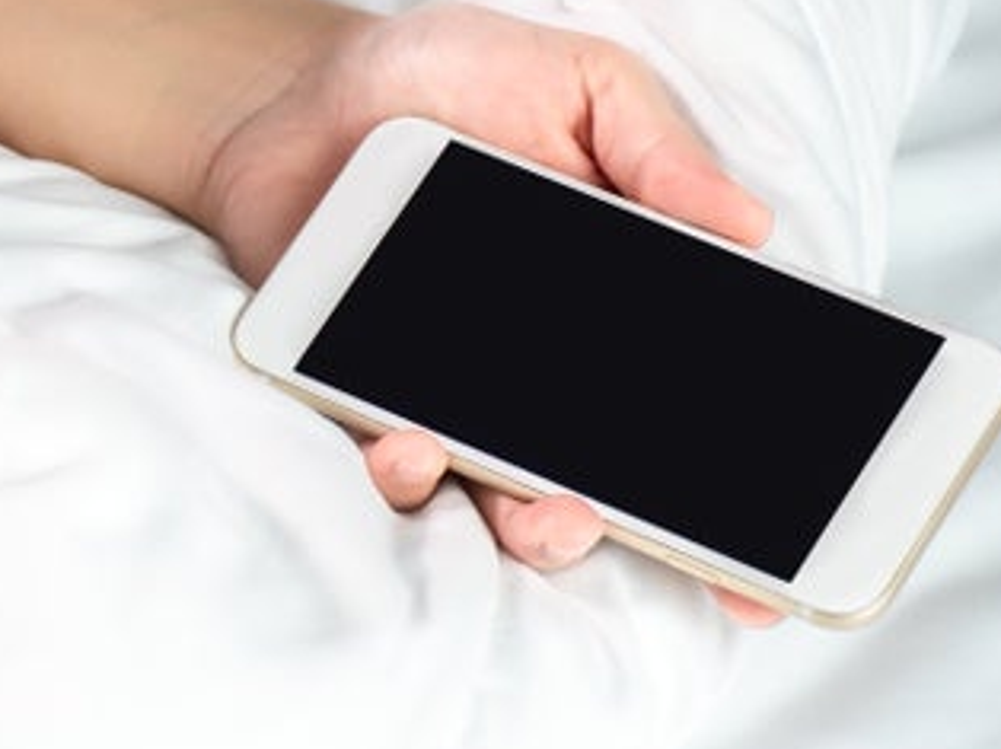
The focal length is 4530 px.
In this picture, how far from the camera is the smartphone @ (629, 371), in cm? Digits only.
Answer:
85.1
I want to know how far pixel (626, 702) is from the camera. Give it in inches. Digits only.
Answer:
32.0
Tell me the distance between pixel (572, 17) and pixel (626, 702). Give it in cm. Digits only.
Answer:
16.8
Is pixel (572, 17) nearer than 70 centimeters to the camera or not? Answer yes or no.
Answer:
no
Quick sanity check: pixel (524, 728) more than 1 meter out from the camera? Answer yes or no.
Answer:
no
